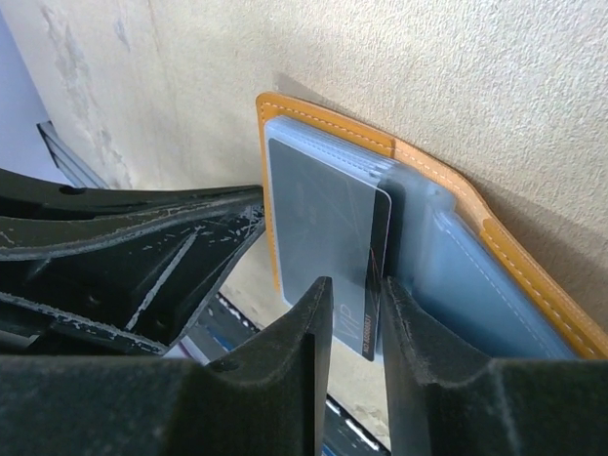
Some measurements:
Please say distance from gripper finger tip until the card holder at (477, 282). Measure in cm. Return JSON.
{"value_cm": 5.4}
